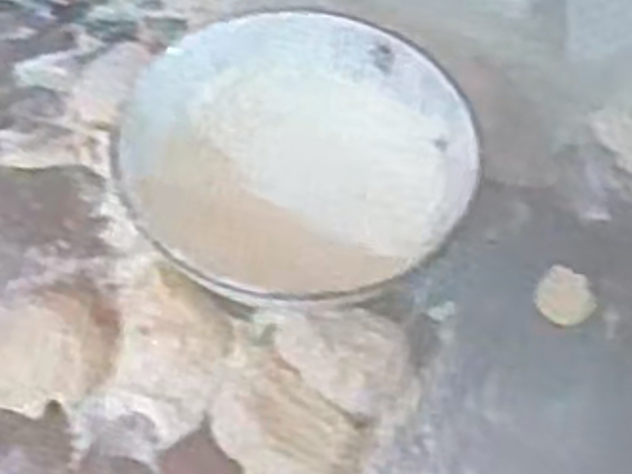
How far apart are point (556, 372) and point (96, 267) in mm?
235

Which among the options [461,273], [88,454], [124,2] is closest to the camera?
[88,454]

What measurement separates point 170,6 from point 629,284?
310 millimetres

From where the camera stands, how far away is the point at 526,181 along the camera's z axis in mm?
650

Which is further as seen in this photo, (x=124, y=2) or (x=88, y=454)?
(x=124, y=2)

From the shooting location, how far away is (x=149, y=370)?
0.57 metres

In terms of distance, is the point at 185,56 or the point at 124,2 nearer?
the point at 185,56

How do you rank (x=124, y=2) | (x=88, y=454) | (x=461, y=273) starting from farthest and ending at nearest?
(x=124, y=2) → (x=461, y=273) → (x=88, y=454)

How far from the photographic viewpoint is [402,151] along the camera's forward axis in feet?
2.03

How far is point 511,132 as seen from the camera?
0.66 m

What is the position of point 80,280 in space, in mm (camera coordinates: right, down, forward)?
(-117, 21, 597)

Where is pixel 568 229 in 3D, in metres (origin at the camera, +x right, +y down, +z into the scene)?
(0.134, -0.004, 0.637)

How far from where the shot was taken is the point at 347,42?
24.90 inches

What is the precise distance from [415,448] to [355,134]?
0.550 ft

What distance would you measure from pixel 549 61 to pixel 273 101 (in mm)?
161

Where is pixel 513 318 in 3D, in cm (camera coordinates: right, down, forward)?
(9.9, 4.1, 60.6)

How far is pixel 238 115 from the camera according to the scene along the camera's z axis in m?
0.63

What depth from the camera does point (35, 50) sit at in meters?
0.69

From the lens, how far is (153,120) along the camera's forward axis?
60.1 centimetres

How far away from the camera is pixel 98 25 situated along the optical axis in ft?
2.30

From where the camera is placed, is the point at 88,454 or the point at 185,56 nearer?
the point at 88,454

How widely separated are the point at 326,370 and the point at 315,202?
0.11 m

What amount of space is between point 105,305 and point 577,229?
25.0 centimetres
